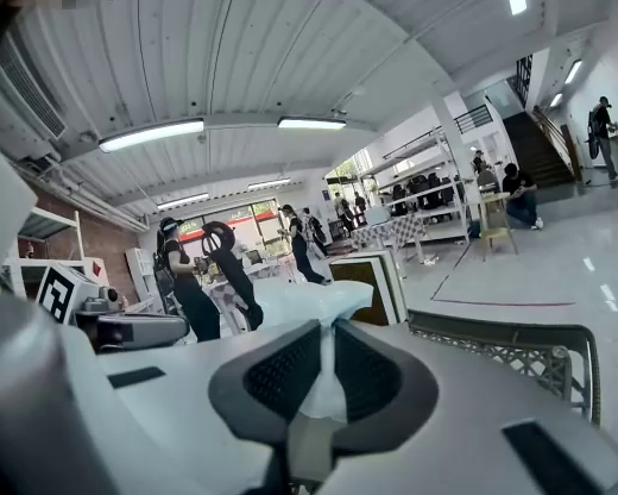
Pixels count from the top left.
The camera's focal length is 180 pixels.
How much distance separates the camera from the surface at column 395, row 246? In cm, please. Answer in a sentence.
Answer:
The surface at column 395, row 246 lies at roughly 206.1 centimetres from the camera.
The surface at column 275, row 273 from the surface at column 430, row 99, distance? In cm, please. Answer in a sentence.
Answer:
The Euclidean distance from the surface at column 275, row 273 to the surface at column 430, row 99 measures 386.8 centimetres.
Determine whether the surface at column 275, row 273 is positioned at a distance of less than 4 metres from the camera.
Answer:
yes
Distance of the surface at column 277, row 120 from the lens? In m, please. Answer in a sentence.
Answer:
The z-distance from the camera to the surface at column 277, row 120 is 2.310 metres.
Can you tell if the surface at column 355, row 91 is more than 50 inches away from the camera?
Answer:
yes
